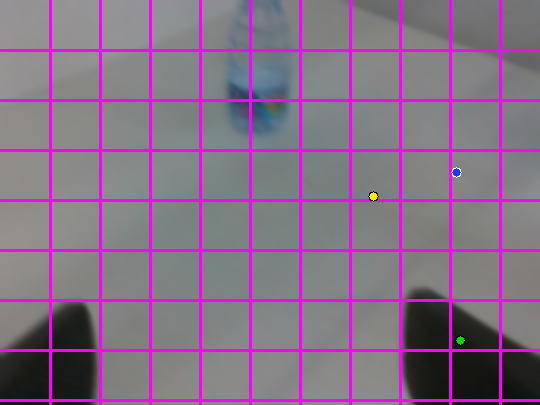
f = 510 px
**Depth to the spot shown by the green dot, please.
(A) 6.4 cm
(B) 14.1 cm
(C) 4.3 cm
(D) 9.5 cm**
(D)

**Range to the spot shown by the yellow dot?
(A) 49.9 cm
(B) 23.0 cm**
(A)

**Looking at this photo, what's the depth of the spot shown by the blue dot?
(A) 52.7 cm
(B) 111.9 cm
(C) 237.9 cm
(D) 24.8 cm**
(A)

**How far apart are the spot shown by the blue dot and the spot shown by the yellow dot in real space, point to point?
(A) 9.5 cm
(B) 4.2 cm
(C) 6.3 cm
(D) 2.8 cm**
(A)

